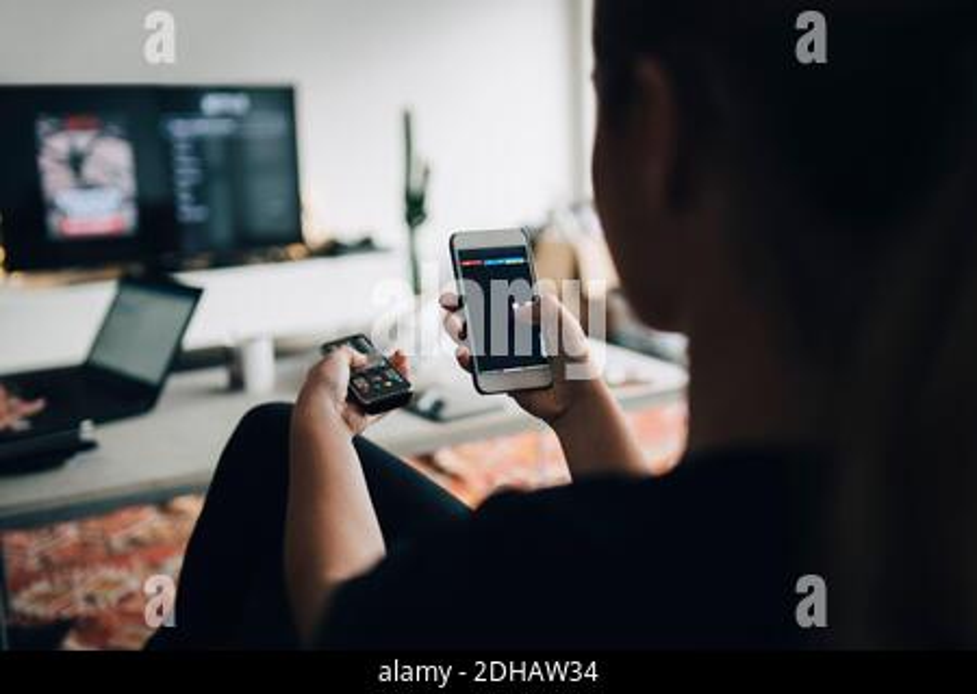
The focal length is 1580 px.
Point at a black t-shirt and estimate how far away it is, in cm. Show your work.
Pixel: (604, 564)
Edges: (331, 612), (808, 530)
Apparent size = √((808 - 331)² + (612 - 530)²) = 484 px
Real size ≈ 27.7 cm
Depth = focal length × real size / apparent size = 1580 × 27.7 / 484 = 90.4 cm
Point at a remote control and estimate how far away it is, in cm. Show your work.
Pixel: (374, 378)
Edges: (341, 339), (396, 408)
Apparent size = √((396 - 341)² + (408 - 339)²) = 88 px
Real size ≈ 7.5 cm
Depth = focal length × real size / apparent size = 1580 × 7.5 / 88 = 134.7 cm
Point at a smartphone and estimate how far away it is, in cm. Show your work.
Pixel: (496, 309)
Edges: (485, 233), (515, 389)
Apparent size = √((515 - 485)² + (389 - 233)²) = 159 px
Real size ≈ 14.6 cm
Depth = focal length × real size / apparent size = 1580 × 14.6 / 159 = 145.1 cm
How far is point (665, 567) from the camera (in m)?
0.90
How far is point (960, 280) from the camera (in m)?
0.86
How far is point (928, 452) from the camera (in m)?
0.88
